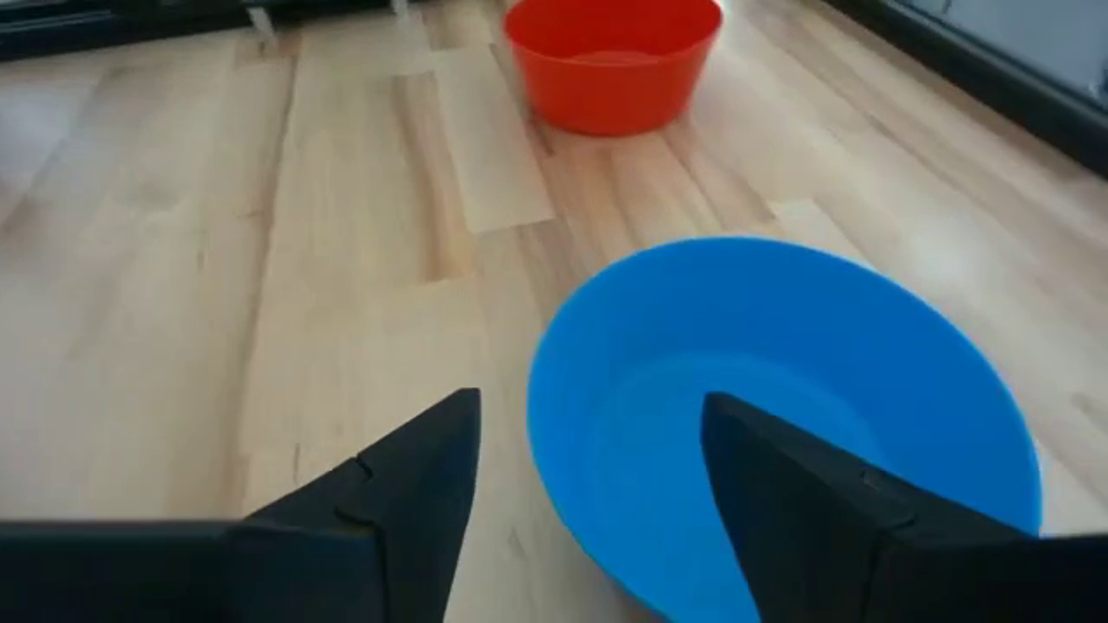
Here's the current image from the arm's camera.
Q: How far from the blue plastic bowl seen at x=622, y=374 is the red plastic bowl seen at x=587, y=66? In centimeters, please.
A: Around 16.3 cm.
